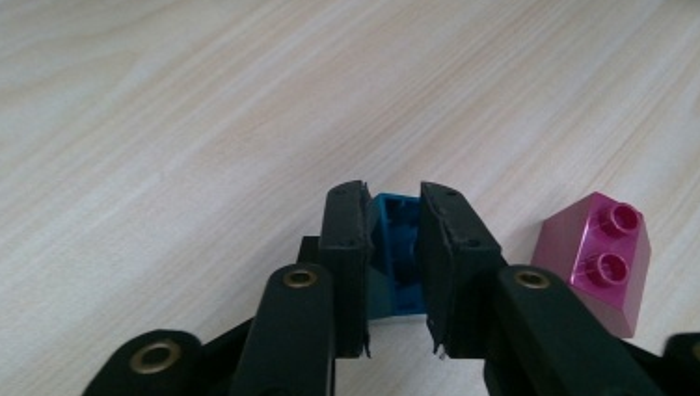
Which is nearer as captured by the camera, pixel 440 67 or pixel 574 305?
pixel 574 305

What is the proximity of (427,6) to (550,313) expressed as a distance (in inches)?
6.25

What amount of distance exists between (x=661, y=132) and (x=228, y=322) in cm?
18.5

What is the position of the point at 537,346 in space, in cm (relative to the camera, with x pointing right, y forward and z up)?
(2.6, 5.6, -2.1)

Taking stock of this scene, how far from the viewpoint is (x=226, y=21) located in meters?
0.169

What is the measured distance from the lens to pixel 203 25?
0.167 m

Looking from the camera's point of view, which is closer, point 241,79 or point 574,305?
point 574,305

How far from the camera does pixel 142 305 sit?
0.416 ft

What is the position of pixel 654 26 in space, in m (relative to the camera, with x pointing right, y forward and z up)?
(0.145, 0.188, 0.081)

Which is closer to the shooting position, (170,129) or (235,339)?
(235,339)

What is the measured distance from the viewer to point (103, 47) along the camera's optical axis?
0.159m

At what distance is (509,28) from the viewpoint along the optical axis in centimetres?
18.0

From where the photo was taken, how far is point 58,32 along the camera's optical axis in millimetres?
160

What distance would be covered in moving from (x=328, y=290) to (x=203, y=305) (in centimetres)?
7.4

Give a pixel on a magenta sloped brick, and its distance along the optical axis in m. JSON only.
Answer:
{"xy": [596, 257], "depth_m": 0.109}

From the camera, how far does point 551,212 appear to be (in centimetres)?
14.8

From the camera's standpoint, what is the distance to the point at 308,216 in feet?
0.463

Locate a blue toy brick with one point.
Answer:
[395,253]

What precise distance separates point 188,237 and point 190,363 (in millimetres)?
84
